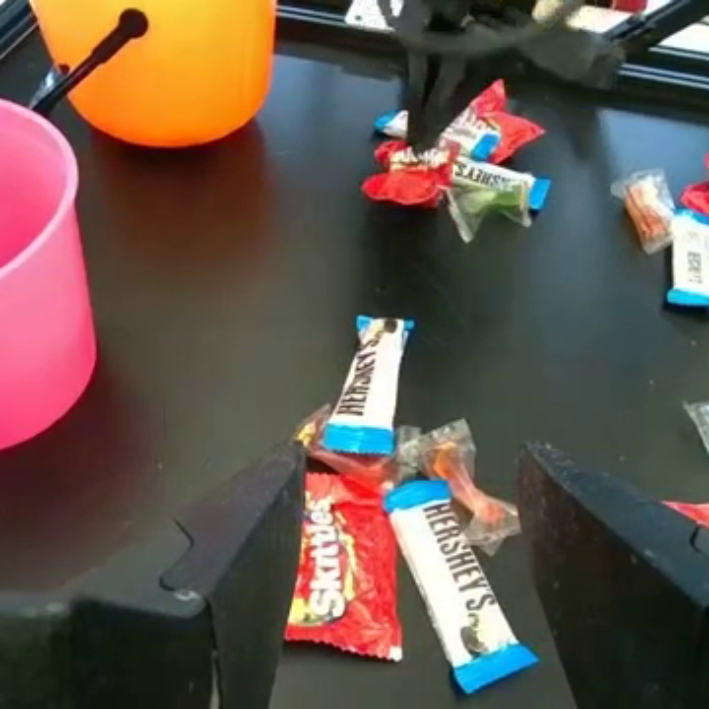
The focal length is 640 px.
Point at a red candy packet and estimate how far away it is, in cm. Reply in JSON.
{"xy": [341, 617], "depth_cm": 26.7}
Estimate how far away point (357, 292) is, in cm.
39.4
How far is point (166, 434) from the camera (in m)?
0.325
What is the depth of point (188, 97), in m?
0.416
